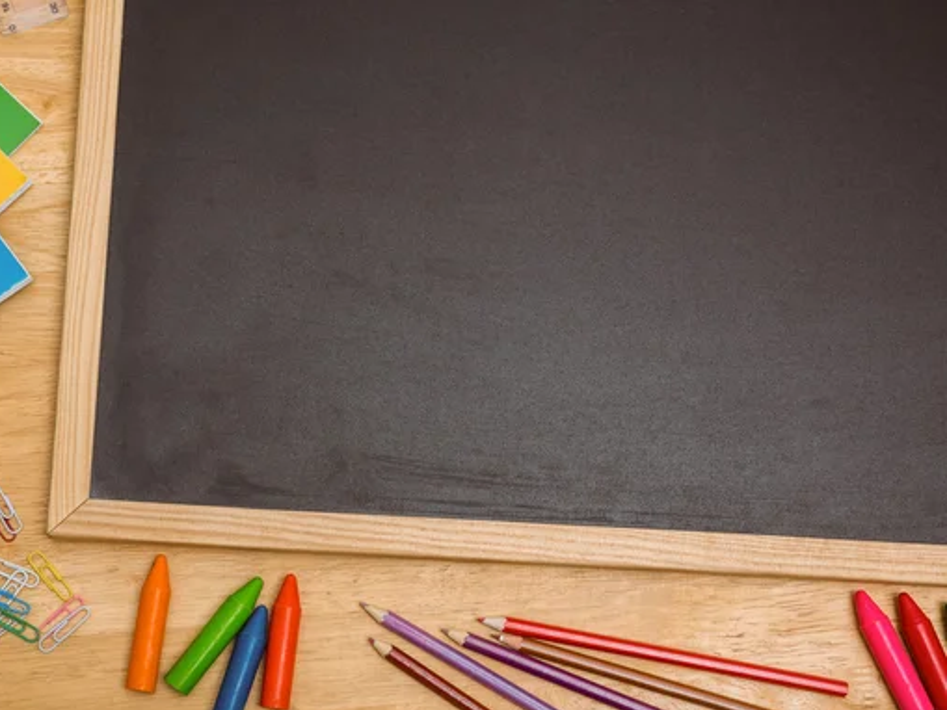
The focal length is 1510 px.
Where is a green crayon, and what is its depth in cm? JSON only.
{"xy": [214, 638], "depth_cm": 69.4}
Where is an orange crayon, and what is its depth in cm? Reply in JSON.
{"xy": [149, 629], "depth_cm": 69.4}
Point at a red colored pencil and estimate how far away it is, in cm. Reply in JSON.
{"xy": [665, 655], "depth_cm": 71.0}
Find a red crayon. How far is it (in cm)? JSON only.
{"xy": [281, 647], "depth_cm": 69.5}
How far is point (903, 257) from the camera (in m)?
0.74
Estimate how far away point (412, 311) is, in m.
0.72
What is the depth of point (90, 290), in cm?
70.8
